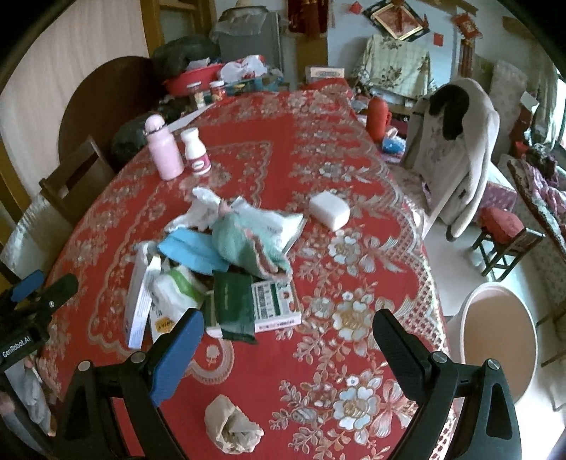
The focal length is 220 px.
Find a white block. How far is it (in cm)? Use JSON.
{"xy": [329, 210], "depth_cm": 31.2}
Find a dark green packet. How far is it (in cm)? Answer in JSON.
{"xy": [235, 305], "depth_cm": 21.1}
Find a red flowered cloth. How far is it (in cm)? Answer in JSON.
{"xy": [336, 247], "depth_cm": 30.7}
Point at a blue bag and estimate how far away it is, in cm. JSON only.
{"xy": [194, 253], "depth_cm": 26.3}
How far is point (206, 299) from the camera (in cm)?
22.3
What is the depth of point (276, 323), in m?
0.22
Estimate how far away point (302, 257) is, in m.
0.30
